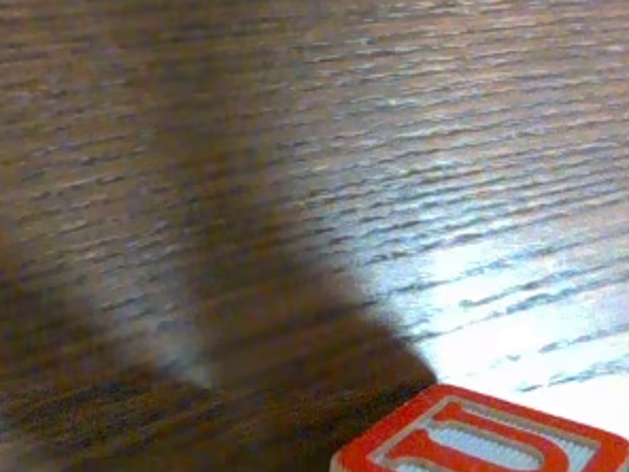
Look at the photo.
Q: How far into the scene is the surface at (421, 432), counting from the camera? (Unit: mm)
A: approximately 95 millimetres
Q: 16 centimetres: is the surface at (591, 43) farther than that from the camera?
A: no
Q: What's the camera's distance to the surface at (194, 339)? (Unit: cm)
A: approximately 8.8 centimetres
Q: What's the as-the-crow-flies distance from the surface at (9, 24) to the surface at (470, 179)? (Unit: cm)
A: approximately 6.5 centimetres
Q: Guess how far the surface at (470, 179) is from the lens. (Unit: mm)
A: approximately 104 millimetres
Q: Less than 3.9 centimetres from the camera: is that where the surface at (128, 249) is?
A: no
